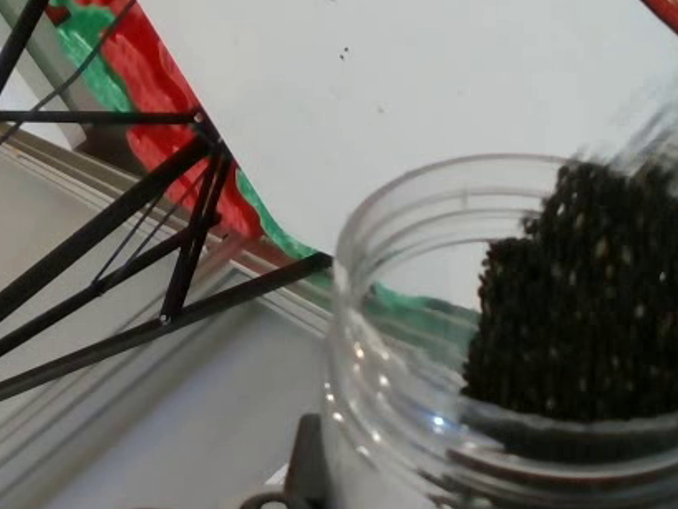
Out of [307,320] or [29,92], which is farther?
[29,92]

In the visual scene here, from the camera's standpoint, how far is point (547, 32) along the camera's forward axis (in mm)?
399

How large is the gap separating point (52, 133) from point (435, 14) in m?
0.965

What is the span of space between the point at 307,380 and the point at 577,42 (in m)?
0.684

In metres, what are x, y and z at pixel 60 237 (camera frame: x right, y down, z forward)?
(-0.472, -0.028, 1.682)

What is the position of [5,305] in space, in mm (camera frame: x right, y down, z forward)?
(-290, 45, 860)

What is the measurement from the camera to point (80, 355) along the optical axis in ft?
2.685

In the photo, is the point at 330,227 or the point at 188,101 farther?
the point at 188,101

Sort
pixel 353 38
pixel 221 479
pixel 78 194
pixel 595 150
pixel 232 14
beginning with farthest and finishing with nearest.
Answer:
pixel 78 194 → pixel 221 479 → pixel 232 14 → pixel 353 38 → pixel 595 150

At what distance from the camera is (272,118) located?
685mm

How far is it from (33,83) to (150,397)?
0.438 meters

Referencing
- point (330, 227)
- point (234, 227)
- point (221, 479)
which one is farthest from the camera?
point (234, 227)

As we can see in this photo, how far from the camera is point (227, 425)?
1.030 m

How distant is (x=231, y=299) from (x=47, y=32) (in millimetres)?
588

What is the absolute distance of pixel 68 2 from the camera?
1.131 meters

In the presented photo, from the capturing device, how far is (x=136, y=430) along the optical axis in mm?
1099

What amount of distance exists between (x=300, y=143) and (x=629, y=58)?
32.8cm

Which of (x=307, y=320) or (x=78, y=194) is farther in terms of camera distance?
(x=78, y=194)

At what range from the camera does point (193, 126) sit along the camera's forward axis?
3.110 ft

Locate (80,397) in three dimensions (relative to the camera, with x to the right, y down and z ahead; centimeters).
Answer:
(-28.5, 15.7, 108.9)

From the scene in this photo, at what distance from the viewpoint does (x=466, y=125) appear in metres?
0.492

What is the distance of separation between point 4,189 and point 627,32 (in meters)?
1.765

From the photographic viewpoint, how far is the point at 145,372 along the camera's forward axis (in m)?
1.127
